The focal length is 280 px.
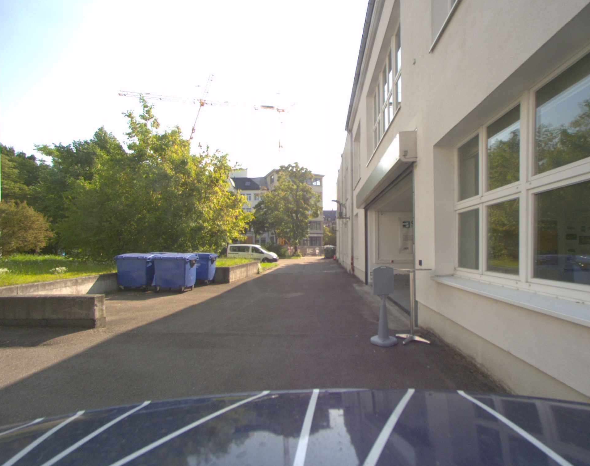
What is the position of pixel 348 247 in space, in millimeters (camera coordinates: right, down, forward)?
(3716, 1019, 18602)

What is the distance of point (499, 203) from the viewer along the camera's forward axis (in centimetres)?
310

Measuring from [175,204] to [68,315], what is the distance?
10.3m

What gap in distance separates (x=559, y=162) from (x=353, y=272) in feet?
39.5

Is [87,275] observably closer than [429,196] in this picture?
No

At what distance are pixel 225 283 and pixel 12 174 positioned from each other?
1271 inches

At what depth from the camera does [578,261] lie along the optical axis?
4.72m

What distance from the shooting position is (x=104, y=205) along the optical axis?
13.6 meters

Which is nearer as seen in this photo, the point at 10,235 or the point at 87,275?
the point at 87,275

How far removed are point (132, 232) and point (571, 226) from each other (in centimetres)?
1619

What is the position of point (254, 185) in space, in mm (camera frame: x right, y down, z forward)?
(-10204, -12513, 77638)

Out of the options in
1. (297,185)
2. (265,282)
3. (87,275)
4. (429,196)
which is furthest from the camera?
(297,185)

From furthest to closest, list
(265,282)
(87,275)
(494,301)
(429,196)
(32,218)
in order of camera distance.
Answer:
(32,218) > (265,282) > (87,275) > (429,196) > (494,301)

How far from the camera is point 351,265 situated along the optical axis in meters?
15.7

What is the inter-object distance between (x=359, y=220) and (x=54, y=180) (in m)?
27.6

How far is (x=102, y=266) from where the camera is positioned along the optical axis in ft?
46.3

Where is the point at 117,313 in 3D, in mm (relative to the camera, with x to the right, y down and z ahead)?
(-4526, 2089, 7546)

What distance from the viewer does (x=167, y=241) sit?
51.0ft

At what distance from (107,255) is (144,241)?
172 cm

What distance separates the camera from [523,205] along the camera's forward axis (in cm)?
272

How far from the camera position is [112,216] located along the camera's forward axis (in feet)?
44.9

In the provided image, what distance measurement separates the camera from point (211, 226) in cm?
1752

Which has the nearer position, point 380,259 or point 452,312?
point 452,312
